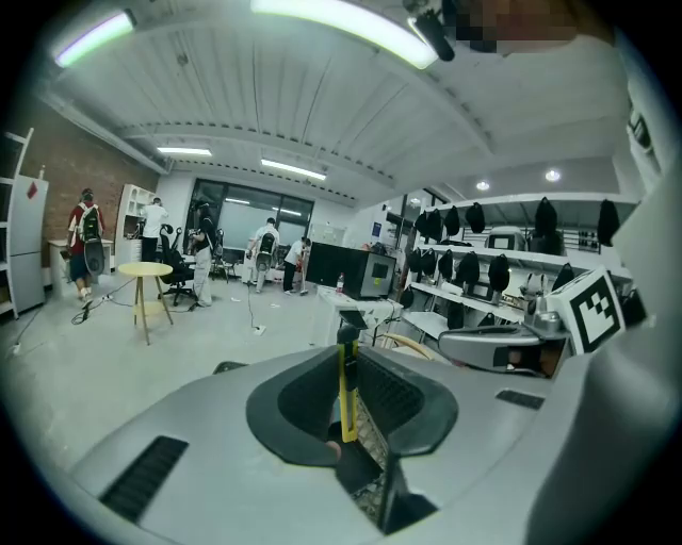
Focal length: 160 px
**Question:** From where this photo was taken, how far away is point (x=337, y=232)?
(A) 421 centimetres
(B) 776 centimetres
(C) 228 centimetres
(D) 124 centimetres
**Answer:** (A) 421 centimetres

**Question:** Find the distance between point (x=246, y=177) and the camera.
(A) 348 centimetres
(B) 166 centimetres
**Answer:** (A) 348 centimetres

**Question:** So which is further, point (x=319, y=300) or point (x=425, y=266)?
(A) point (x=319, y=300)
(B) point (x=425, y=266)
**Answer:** (A) point (x=319, y=300)

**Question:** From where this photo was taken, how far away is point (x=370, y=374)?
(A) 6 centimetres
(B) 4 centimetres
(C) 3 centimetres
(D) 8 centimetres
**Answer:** (D) 8 centimetres

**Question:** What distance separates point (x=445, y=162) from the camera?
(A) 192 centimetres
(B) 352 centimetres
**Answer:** (A) 192 centimetres

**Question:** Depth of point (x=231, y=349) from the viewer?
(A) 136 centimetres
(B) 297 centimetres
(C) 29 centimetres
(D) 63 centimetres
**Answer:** (A) 136 centimetres

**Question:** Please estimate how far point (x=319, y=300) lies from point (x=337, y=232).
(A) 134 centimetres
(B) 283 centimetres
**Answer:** (B) 283 centimetres

